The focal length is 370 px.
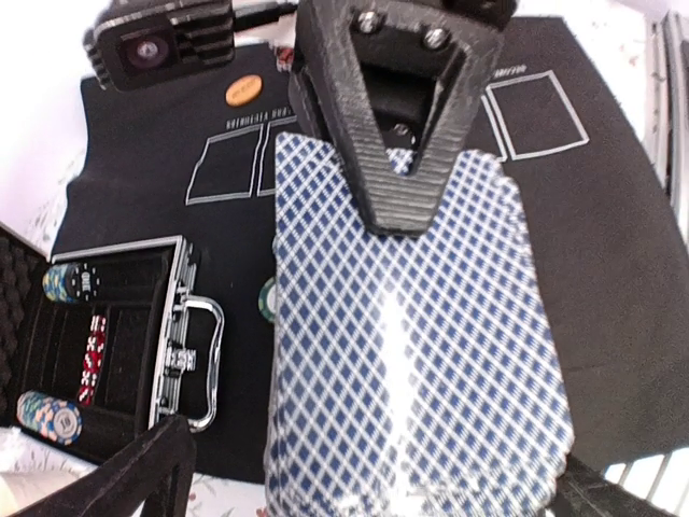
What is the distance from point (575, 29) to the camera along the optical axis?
13.72 inches

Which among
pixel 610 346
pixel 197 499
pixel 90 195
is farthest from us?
pixel 90 195

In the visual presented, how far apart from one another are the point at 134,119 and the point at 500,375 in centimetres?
55.1

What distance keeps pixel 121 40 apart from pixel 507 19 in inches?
5.06

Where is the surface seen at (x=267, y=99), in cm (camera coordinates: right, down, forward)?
(-8.6, -17.8, 39.4)

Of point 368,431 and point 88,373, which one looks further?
point 88,373

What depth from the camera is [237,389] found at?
0.251m

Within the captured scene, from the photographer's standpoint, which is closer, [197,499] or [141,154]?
[197,499]

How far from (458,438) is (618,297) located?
0.223 meters

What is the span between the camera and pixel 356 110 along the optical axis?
8.7 cm

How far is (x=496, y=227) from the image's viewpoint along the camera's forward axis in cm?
8.5

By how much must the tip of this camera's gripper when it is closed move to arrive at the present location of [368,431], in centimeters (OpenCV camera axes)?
(0.5, -1.9, -3.1)

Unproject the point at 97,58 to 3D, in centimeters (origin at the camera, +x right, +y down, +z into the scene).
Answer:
(-8.4, -6.7, 9.5)

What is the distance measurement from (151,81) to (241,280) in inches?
7.79

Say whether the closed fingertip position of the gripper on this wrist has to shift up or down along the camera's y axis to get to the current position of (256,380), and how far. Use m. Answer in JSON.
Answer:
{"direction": "down", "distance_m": 0.040}

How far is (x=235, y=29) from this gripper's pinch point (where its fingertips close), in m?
0.140

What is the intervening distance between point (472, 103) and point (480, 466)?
0.298 feet

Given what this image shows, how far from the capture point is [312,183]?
85mm

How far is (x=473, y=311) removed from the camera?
75mm

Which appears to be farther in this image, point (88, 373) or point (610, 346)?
point (88, 373)

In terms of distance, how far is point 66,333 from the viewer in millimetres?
312

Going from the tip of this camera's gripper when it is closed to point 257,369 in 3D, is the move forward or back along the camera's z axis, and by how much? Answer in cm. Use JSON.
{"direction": "forward", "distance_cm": 16.0}

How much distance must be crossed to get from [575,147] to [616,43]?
0.796 ft

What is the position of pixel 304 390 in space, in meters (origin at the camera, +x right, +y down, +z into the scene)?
(-0.007, 0.026, 0.067)

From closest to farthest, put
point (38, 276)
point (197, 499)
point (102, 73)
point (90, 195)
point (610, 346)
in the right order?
1. point (102, 73)
2. point (610, 346)
3. point (197, 499)
4. point (38, 276)
5. point (90, 195)

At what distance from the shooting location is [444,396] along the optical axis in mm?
66

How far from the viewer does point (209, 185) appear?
1.153 feet
